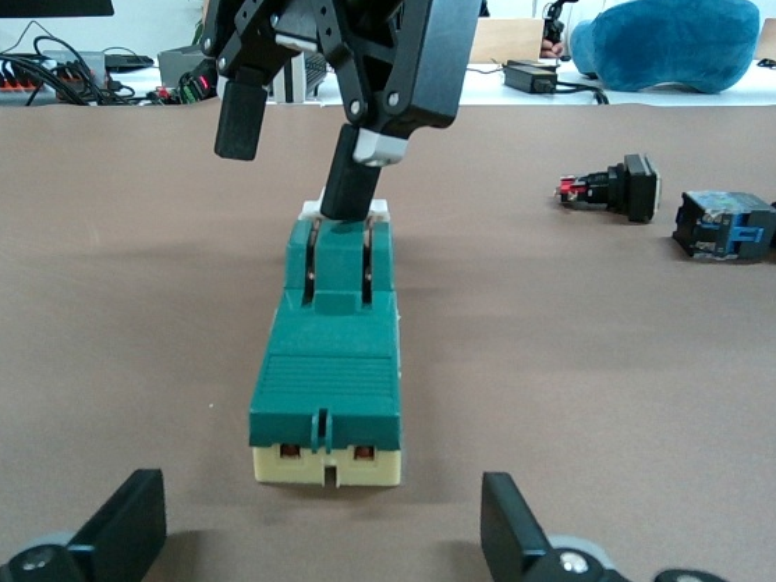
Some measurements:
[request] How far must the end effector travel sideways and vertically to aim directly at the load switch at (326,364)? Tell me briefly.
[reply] Adjust 0.001 m to the right and 0.042 m up.
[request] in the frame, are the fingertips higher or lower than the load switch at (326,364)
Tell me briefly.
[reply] In the frame, the fingertips appear lower than the load switch at (326,364).
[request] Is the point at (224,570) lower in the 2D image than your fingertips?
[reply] Yes.
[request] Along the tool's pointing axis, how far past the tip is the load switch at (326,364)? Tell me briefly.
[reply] The load switch at (326,364): 0.006 m.
